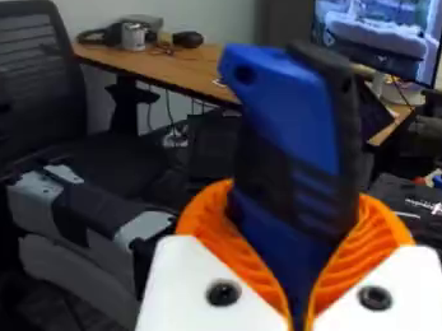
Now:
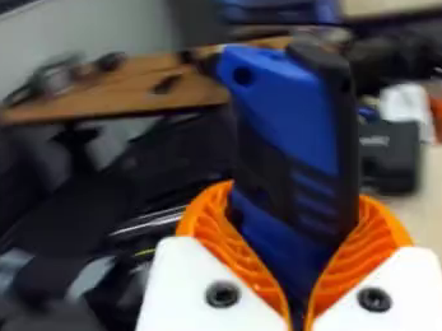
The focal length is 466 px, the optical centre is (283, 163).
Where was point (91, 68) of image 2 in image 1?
[166, 38]
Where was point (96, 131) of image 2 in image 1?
[152, 96]
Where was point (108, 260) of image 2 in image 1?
[172, 222]
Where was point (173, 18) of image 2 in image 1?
[259, 25]
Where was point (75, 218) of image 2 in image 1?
[100, 170]
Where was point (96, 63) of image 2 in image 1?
[173, 35]
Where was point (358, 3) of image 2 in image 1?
out of view
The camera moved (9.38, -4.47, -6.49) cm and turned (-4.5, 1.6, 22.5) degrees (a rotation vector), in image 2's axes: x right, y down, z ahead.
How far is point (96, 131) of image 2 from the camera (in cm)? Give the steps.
Same point in image 1: (152, 96)
Lens distortion: small
With the camera's turn undone = (152, 96) rotated by (4.5, -1.6, -22.5) degrees = (114, 118)
Shift in x = 114 - 96 = 18 px
Pixels from centre = 114 - 283 = -169 px
Depth = (focal length * move right - pixels from centre * move ahead) / shift = (466 * 9.38 - (-169) * (-6.49)) / 18 = (4371.08 - 1096.81) / 18 = 3274.27 / 18 = 181.9 cm
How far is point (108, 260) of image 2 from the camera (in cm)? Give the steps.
Same point in image 1: (172, 222)
Lens distortion: small
With the camera's turn undone = (172, 222) rotated by (4.5, -1.6, -22.5) degrees = (184, 227)
Shift in x = 184 - 108 = 76 px
Pixels from centre = 184 - 283 = -99 px
Depth = (focal length * move right - pixels from centre * move ahead) / shift = (466 * 9.38 - (-99) * (-6.49)) / 76 = (4371.08 - 642.51) / 76 = 3728.57 / 76 = 49.1 cm
